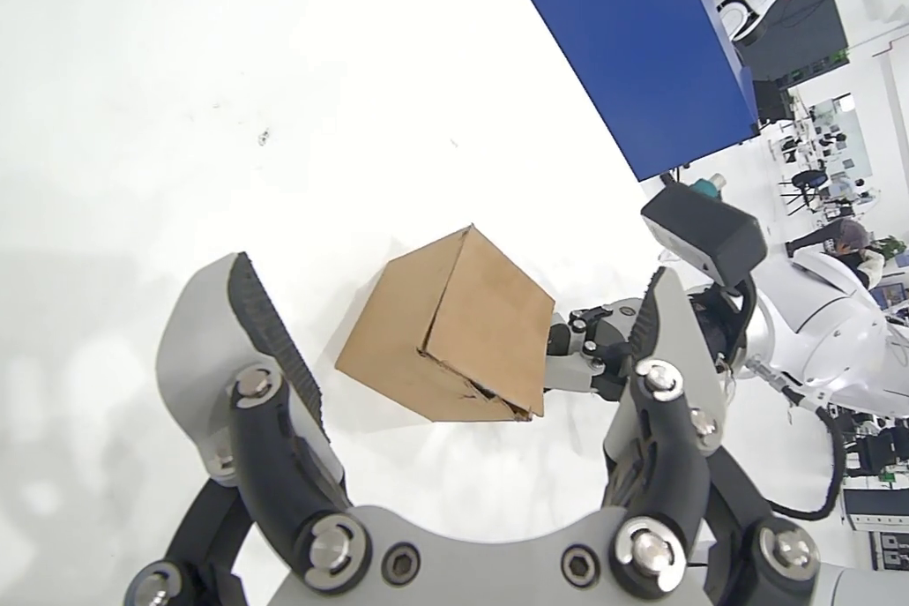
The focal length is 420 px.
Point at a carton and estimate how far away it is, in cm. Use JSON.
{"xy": [451, 342], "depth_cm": 20.0}
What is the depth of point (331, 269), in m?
0.251
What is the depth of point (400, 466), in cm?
25.4
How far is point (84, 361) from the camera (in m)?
0.161
